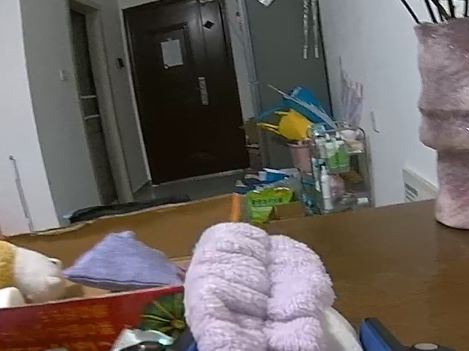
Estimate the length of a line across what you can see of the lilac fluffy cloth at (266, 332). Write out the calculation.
True size ≈ 4.0 cm
Edge pixels: (190, 331), (326, 333)
Size in the image = √((326 - 190)² + (333 - 331)²) = 136 px
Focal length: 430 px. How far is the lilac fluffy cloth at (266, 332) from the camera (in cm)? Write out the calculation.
Depth = focal length × true size / size in the image = 430 × 4.0 / 136 = 12.6 cm
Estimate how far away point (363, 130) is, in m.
1.972
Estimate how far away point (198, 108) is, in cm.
459.5
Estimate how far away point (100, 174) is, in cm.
360.6
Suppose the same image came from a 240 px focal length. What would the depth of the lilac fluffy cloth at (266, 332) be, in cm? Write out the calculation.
Depth = focal length × true size / size in the image = 240 × 4.0 / 136 = 7.1 cm
